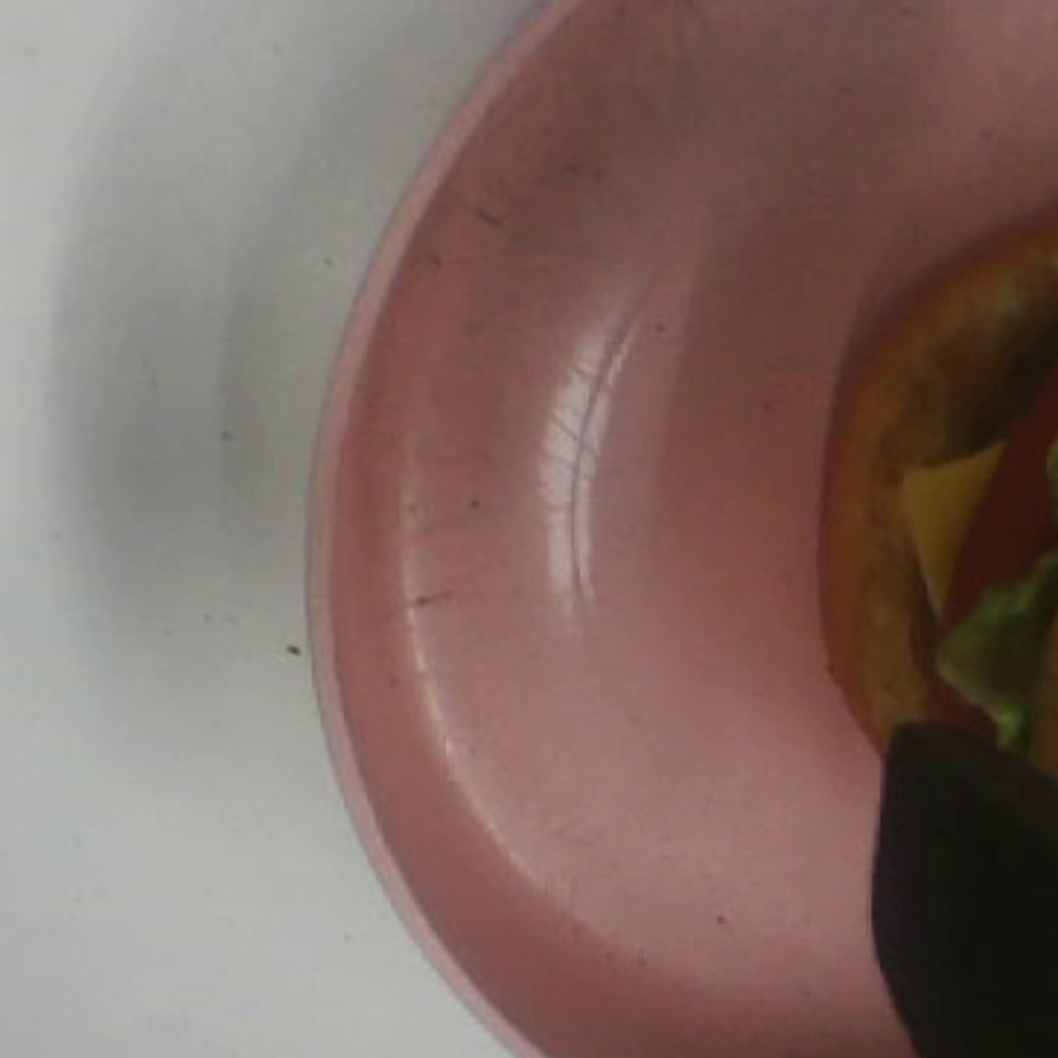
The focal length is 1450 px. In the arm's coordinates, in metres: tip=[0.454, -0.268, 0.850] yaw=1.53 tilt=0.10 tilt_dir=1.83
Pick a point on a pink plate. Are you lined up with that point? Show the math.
Pink plate: pixel (881, 42)
Where the gripper would land: (247, 466)
Offset right in the image ≈ 0.085 m
Offset up in the image ≈ 0.061 m
Image right, in the arm's axes = (cos(yaw), sin(yaw)) = (cos(1.53), sin(1.53)) = (0.041, 0.999)
Image up, in the arm's axes = (-sin(yaw), cos(yaw)) = (-0.999, 0.041)
Move = offset right · image right + offset up · image up = 0.085 · (0.041, 0.999) + 0.061 · (-0.999, 0.041) = (-0.057, 0.087) m
Target = tip + move = (0.454, -0.268) + (-0.057, 0.087) = (0.397, -0.181) m
Length of the move = √((-0.057)² + 0.087²) = 0.104 m
Lined up (within 0.02 m)? 0.104 ≥ 0.02, so no
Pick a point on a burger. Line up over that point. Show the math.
Burger: pixel (1036, 531)
Where the gripper would land: (247, 466)
Offset right in the image ≈ 0.092 m
Offset up in the image ≈ 0.006 m, ignoring height (the point only appears below the landing spot because of the viewpoint)
Image right, in the arm's axes = (cos(yaw), sin(yaw)) = (cos(1.53), sin(1.53)) = (0.041, 0.999)
Image up, in the arm's axes = (-sin(yaw), cos(yaw)) = (-0.999, 0.041)
Move = offset right · image right + offset up · image up = 0.092 · (0.041, 0.999) + 0.006 · (-0.999, 0.041) = (-0.002, 0.092) m
Target = tip + move = (0.454, -0.268) + (-0.002, 0.092) = (0.452, -0.176) m
Length of the move = √((-0.002)² + 0.092²) = 0.092 m
Lined up to begin with (within 0.02 m)? 0.092 ≥ 0.02, so no
